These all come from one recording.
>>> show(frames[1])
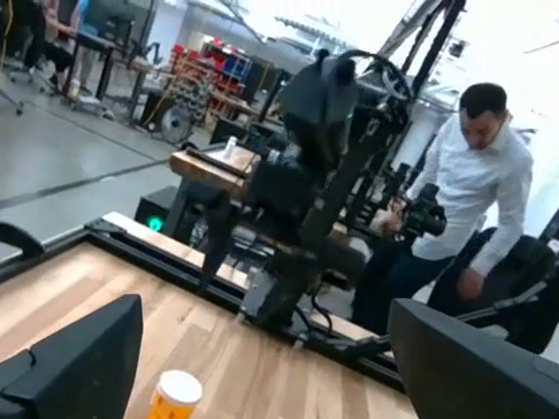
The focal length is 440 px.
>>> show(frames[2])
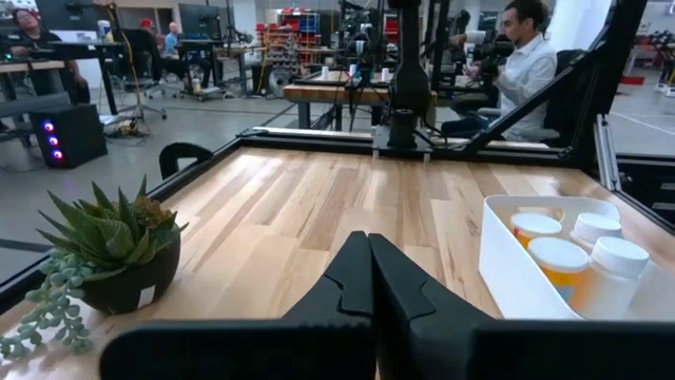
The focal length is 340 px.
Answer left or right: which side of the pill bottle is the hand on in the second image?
left
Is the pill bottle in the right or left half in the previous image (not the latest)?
left
